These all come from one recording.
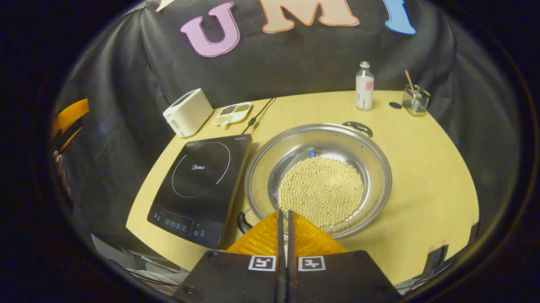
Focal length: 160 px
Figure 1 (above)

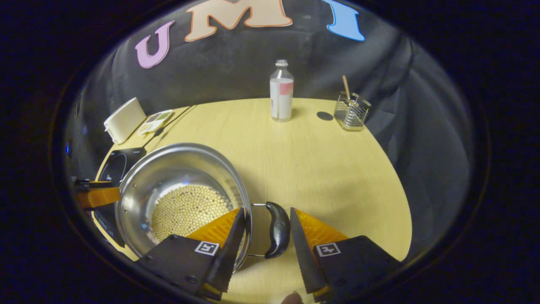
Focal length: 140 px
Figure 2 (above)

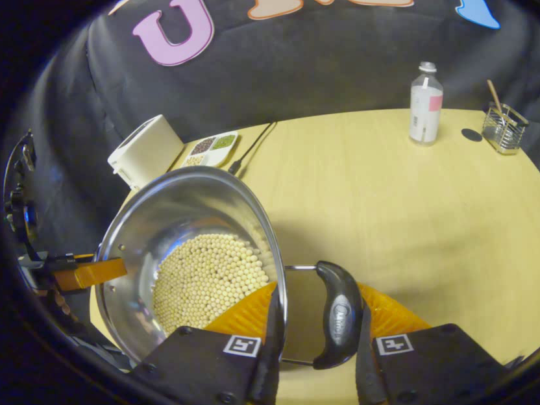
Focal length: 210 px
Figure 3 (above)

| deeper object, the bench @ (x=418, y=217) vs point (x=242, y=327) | The bench @ (x=418, y=217) |
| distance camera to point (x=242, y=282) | 8.0 in |
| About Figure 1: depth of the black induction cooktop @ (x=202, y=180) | 14.2 in |
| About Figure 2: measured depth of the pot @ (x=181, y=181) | 9.2 in |
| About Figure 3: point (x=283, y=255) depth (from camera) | 11.9 in |
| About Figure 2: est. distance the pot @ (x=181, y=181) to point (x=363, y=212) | 14.5 in |
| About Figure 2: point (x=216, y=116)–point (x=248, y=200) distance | 15.0 in |
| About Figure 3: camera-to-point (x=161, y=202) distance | 9.6 in |
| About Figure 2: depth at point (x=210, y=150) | 7.6 in |
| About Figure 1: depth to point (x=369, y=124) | 16.0 in |
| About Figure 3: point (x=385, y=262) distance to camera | 9.2 in |
